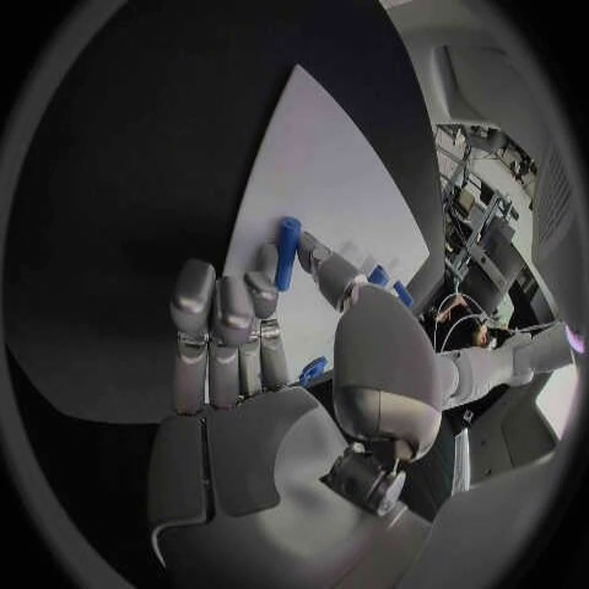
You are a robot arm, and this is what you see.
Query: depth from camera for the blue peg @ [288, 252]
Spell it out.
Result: One hundred sixteen millimetres
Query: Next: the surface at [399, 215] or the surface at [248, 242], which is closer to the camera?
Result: The surface at [248, 242]
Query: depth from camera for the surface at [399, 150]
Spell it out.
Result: One hundred three millimetres
